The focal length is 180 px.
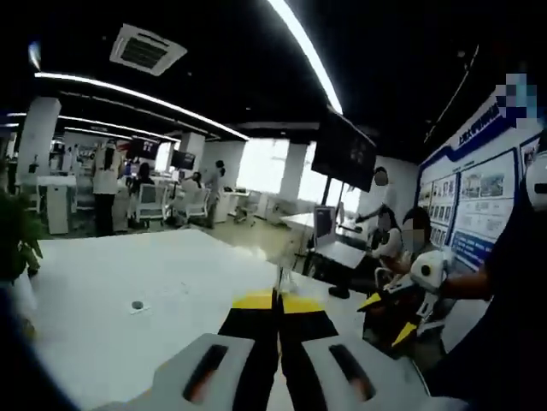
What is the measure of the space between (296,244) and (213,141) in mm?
5183

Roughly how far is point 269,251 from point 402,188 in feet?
11.783

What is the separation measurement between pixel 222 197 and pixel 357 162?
3576mm

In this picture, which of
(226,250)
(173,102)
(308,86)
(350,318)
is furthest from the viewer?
(173,102)

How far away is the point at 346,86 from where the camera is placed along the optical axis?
2.132m

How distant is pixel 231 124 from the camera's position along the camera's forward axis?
4.691 metres

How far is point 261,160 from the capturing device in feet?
18.307

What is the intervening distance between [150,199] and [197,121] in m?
4.042

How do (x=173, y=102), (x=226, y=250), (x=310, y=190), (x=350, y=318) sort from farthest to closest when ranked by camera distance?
(x=310, y=190) > (x=173, y=102) > (x=226, y=250) > (x=350, y=318)

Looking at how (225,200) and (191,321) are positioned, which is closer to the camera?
(191,321)

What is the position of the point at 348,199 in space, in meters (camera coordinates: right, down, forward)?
(1.835, -0.185, 4.438)

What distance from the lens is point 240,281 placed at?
694mm

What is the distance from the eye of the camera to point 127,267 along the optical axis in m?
0.507

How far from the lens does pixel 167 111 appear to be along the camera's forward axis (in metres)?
4.098

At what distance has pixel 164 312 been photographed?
15.35 inches

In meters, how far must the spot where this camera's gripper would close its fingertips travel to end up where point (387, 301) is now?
0.281

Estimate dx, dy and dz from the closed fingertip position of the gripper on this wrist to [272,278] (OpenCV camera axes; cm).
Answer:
(-2.0, 27.3, 64.2)

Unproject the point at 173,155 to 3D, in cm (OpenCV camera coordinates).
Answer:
(-202.4, -99.4, 304.1)

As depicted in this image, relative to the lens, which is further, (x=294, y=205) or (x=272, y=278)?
(x=294, y=205)

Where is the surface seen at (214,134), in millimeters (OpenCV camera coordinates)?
(-2219, -2533, 5747)

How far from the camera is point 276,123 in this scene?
4.251 meters

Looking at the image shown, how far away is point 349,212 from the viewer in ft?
14.458

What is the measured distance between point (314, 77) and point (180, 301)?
3.015 meters

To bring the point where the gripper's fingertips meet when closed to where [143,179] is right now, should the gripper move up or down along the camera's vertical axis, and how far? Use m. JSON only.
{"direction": "up", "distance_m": 0.451}

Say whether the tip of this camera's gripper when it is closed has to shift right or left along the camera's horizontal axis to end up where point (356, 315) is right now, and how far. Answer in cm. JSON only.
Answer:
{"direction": "right", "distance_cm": 30.2}

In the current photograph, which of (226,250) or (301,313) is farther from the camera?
(226,250)

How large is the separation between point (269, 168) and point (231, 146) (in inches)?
71.66
